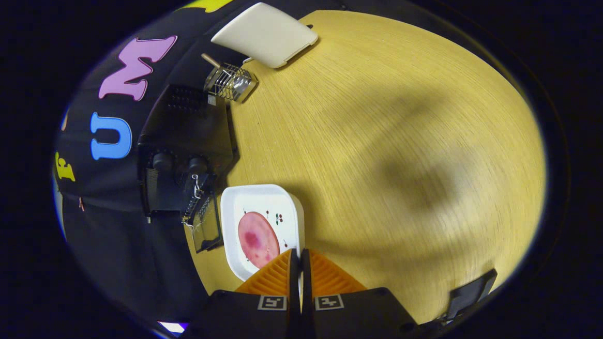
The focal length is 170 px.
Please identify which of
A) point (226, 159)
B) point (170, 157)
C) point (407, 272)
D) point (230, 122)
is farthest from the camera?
point (230, 122)

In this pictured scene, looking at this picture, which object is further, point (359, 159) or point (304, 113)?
point (304, 113)

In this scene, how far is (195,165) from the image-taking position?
24.1 centimetres

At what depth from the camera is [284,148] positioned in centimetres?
22.8

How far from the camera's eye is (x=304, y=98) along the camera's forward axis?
215mm

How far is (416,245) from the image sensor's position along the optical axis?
0.391 feet

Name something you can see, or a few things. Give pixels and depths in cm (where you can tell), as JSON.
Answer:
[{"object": "flat white board", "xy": [266, 33]}, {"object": "food", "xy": [258, 239]}, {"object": "white plate", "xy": [290, 207]}, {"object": "black toaster oven", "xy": [186, 139], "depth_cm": 23.7}, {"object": "small wire rack", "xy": [230, 82]}]

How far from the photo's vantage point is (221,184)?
0.339 meters

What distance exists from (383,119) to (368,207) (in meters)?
0.104

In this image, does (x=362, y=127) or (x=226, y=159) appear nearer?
(x=362, y=127)

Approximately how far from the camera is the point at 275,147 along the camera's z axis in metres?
0.239

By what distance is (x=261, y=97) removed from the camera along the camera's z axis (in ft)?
0.914

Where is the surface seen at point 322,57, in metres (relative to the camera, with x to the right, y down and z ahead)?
(0.032, -0.199, 0.203)

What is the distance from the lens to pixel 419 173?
0.127 metres

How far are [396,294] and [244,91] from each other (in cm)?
46.6

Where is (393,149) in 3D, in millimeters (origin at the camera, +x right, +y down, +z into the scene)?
(87, -24, 144)

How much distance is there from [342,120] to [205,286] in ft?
3.122

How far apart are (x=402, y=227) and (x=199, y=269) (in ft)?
2.678
